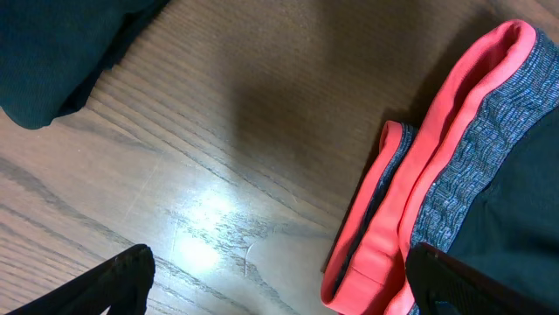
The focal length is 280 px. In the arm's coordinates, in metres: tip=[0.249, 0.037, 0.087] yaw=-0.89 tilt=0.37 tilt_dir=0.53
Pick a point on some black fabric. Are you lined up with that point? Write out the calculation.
Black fabric: at (66, 38)
Going straight down, the gripper lands at: (271, 194)
Gap right in the picture ≈ -0.107 m
Gap up in the picture ≈ 0.089 m
Picture right, in the arm's axes = (cos(yaw), sin(yaw)) = (cos(-0.89), sin(-0.89)) = (0.629, -0.777)
Picture up, in the arm's axes = (-sin(yaw), cos(yaw)) = (0.777, 0.629)
Move = gap right * picture right + gap up * picture up = -0.107 * (0.629, -0.777) + 0.089 * (0.777, 0.629) = (0.002, 0.139) m
New position = tip + move = (0.249, 0.037) + (0.002, 0.139) = (0.251, 0.176) m
Length of the move = sqrt(0.002^2 + 0.139^2) = 0.139 m
Lined up (within 0.02 m)? 0.139 >= 0.02, so no
